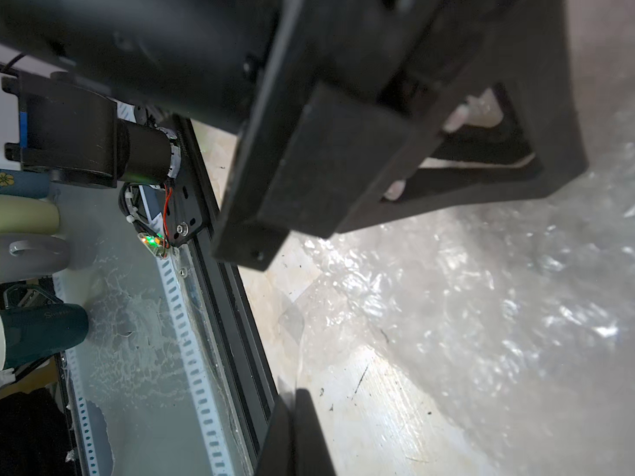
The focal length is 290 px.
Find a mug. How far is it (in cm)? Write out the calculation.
Location: (20, 255)
Edge pixels: (26, 234), (28, 278)
Size in the image = √((28 - 26)² + (278 - 234)²) = 44 px
Real size ≈ 7.2 cm
Distance from the camera = focal length × real size / size in the image = 290 × 7.2 / 44 = 47.5 cm
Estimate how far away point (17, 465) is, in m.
0.738
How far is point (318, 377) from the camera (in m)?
0.261
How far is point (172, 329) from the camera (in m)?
0.375
